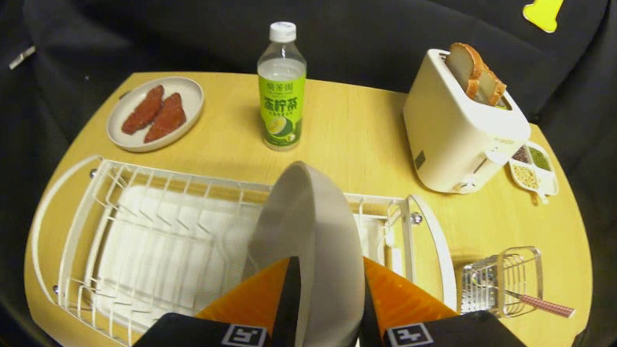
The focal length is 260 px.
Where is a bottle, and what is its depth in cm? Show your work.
Position in the image: (282, 88)
Edges: (258, 85), (304, 85)
Apparent span = 304 − 258 = 46 px
Real span ≈ 5.5 cm
Depth = focal length × real span / apparent span = 260 × 5.5 / 46 = 31.1 cm
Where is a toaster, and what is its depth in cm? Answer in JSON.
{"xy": [460, 122], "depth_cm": 27.9}
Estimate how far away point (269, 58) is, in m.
0.269
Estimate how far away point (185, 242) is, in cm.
25.6
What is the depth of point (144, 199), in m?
0.281
